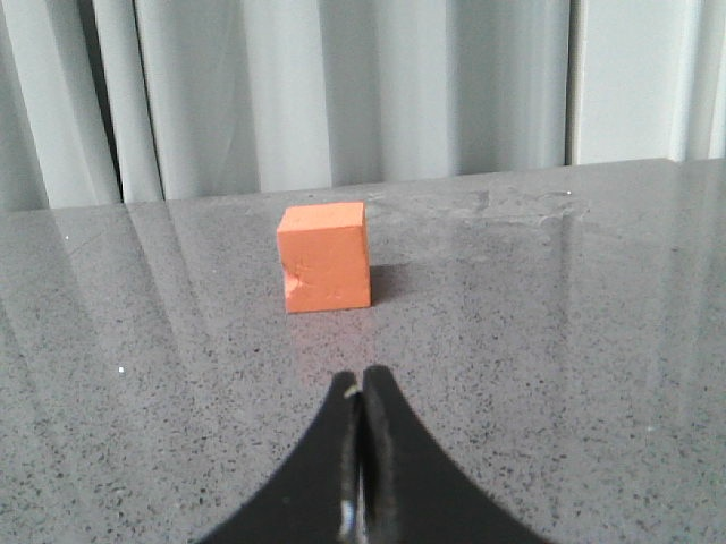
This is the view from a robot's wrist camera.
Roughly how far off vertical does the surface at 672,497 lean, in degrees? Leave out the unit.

90

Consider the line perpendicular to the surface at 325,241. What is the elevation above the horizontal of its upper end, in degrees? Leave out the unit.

1

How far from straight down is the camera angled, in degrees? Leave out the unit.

67

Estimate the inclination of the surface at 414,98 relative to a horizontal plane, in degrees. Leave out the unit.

88

